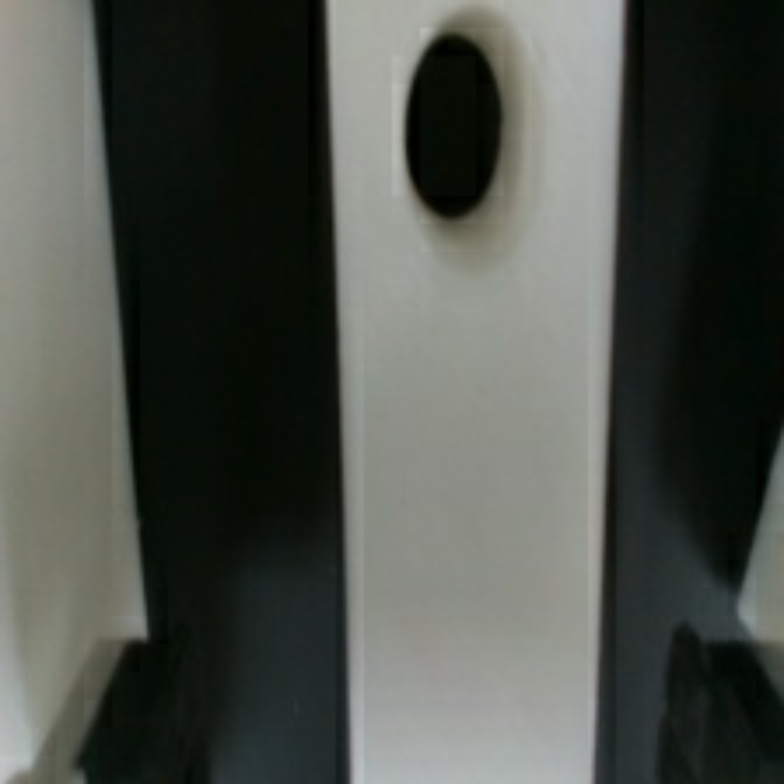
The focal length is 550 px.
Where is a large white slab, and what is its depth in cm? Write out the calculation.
Location: (474, 355)
Endpoints: (344, 392), (607, 392)
Apparent span = 607 - 344 = 263 px
Physical span ≈ 3.1 cm
Distance from the camera = focal length × physical span / apparent span = 550 × 3.1 / 263 = 6.5 cm
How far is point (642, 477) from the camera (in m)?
0.095
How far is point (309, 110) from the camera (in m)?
0.087
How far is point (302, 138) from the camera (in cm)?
8.7
